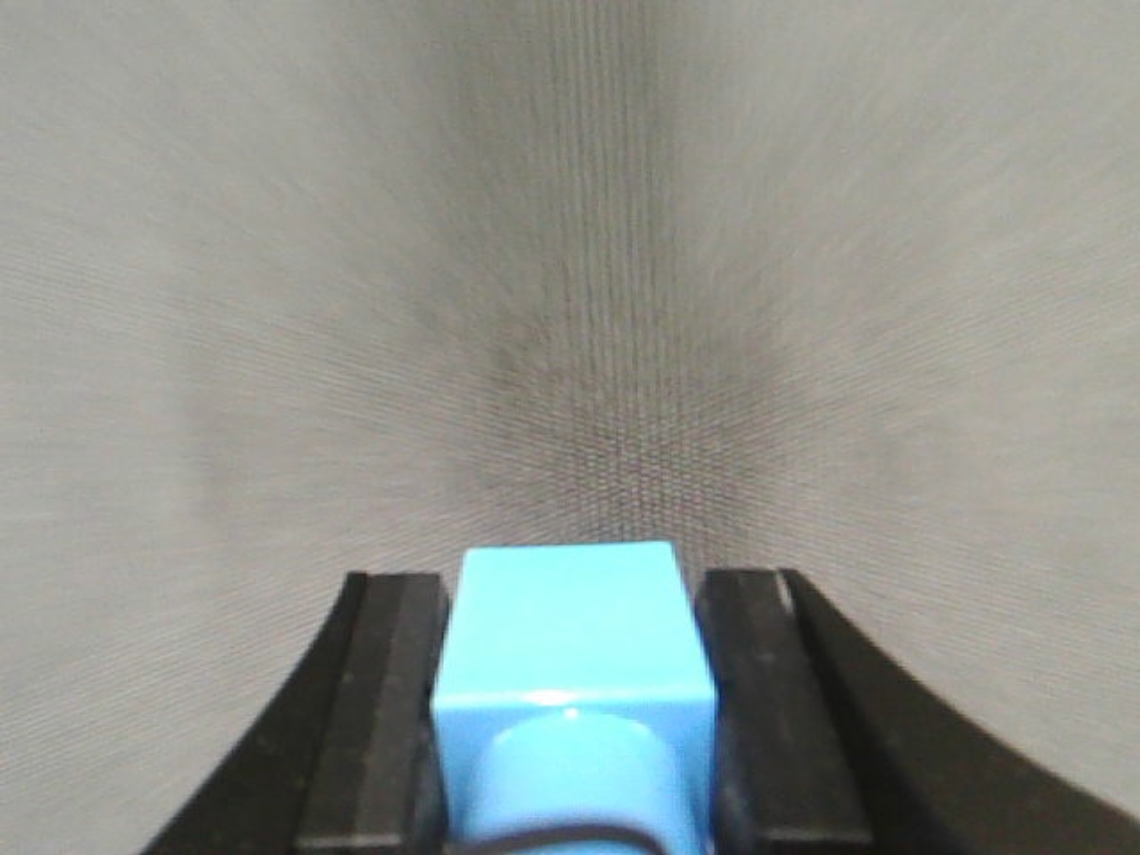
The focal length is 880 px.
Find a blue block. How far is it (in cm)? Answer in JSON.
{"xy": [576, 693], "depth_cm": 8.5}
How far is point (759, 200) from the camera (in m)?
0.208
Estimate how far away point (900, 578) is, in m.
0.216
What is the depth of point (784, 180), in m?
0.208
